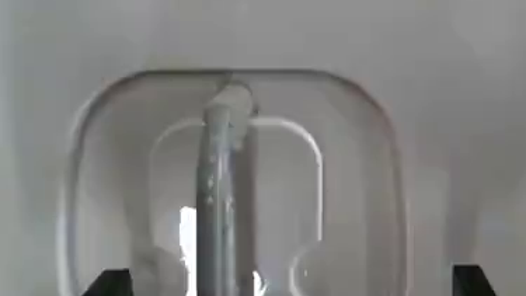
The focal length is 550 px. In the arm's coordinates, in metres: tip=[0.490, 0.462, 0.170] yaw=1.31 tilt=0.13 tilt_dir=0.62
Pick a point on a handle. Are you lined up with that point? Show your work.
Handle: pixel (218, 261)
Going straight down, the gripper lands at: (296, 252)
Offset right in the picture ~ -0.023 m
Offset up in the picture ~ 0.001 m
Picture right, in the arm's axes = (cos(yaw), sin(yaw)) = (cos(1.31), sin(1.31)) = (0.258, 0.966)
Picture up, in the arm's axes = (-sin(yaw), cos(yaw)) = (-0.966, 0.258)
Move = offset right * picture right + offset up * picture up = -0.023 * (0.258, 0.966) + 0.001 * (-0.966, 0.258) = (-0.007, -0.022) m
Goal = tip + move = (0.490, 0.462) + (-0.007, -0.022) = (0.483, 0.440) m
Distance to move = sqrt((-0.007)**2 + (-0.022)**2) = 0.023 m
Lined up (within 0.02 m)? 0.023 >= 0.02, so no
